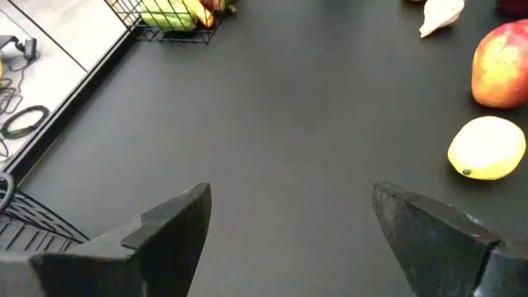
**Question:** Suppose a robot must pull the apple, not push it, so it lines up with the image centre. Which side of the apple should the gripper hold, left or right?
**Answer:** left

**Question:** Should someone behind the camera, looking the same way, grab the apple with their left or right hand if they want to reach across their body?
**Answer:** left

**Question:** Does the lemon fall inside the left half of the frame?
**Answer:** no

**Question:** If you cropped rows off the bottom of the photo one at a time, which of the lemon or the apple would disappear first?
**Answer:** the lemon

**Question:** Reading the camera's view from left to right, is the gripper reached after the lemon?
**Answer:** no

